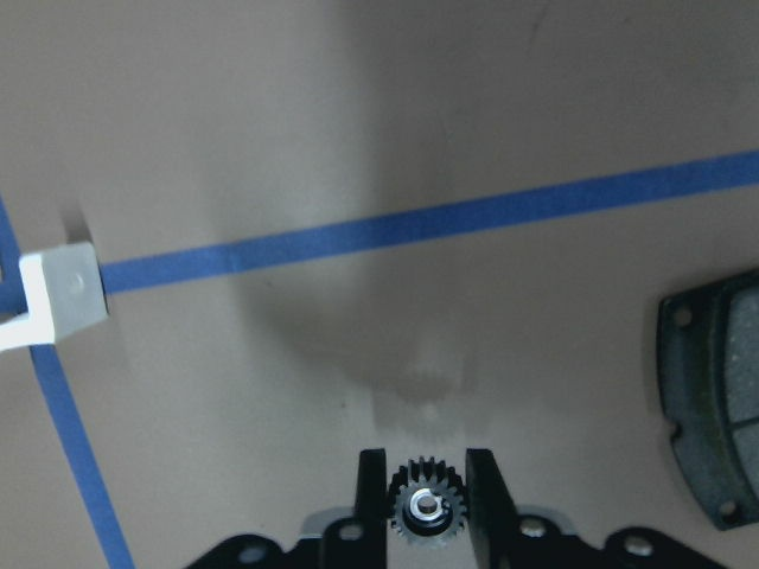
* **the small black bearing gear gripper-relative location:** Right 0.001m, down 0.003m, back 0.006m.
